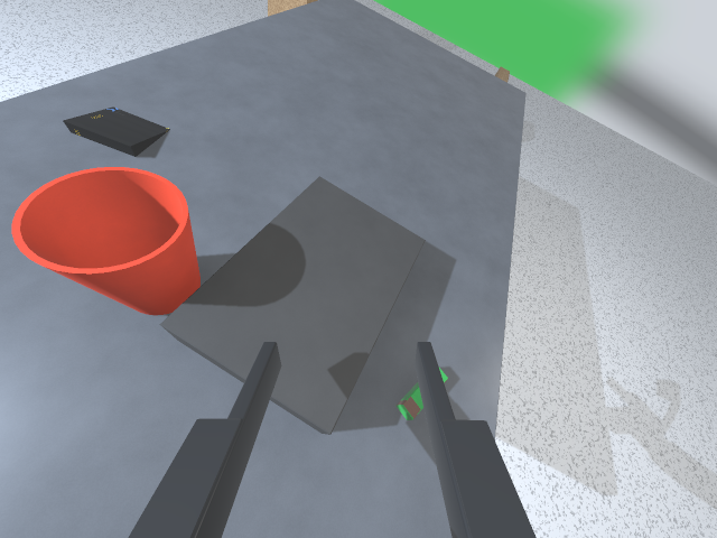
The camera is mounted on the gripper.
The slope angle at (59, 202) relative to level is 82 degrees.
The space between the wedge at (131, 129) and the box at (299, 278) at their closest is 17 centimeters.
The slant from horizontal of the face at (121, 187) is 82 degrees.
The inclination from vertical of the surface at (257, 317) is 90 degrees.
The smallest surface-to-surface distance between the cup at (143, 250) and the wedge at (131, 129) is 13 centimeters.
